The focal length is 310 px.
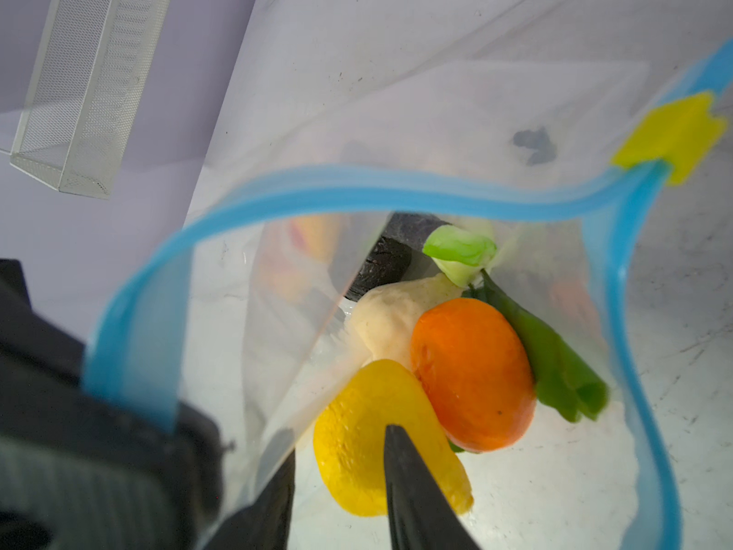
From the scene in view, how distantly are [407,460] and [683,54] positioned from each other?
24.6 cm

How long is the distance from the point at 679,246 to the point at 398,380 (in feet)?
0.529

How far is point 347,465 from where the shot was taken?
0.107 meters

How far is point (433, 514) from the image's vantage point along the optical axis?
64 millimetres

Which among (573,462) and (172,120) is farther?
(172,120)

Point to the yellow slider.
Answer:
(672, 133)

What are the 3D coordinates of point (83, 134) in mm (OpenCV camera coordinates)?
(-335, -156, 327)

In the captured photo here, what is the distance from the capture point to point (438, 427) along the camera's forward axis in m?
0.122

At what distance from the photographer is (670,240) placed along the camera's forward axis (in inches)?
6.87

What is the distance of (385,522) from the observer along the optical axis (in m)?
0.237

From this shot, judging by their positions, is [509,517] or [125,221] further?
[125,221]

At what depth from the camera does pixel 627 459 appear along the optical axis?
172 millimetres

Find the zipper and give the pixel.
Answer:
(376, 181)

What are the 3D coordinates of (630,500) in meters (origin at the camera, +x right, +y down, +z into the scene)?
(0.128, 0.104, 0.169)

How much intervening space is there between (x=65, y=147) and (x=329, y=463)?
22.50 inches

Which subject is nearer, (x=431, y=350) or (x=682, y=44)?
(x=431, y=350)

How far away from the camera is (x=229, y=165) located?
467mm

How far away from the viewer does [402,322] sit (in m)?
0.179

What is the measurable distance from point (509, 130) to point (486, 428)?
0.191 m
